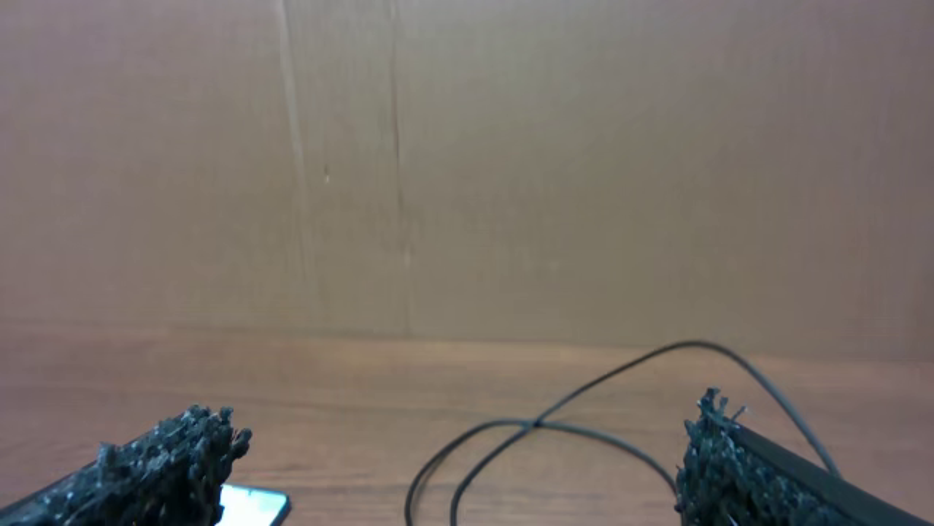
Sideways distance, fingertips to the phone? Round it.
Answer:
18 cm to the left
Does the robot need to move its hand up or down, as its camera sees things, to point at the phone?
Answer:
down
